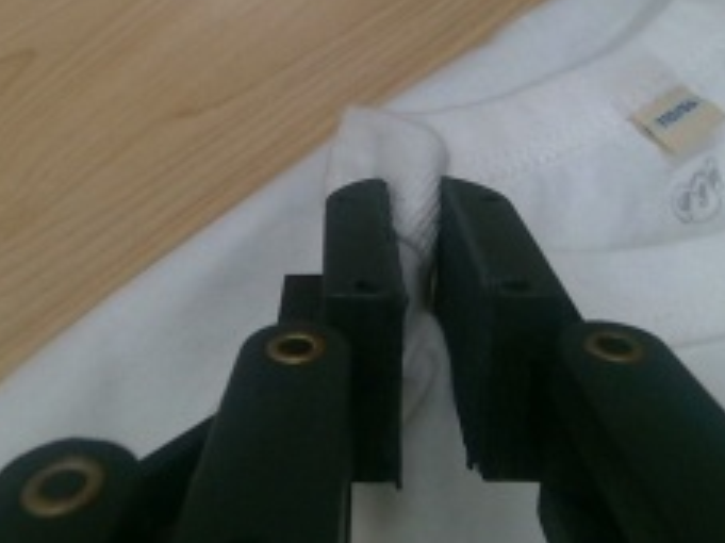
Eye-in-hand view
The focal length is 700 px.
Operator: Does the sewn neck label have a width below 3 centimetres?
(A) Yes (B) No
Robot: A
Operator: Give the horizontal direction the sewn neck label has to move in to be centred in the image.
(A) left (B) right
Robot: A
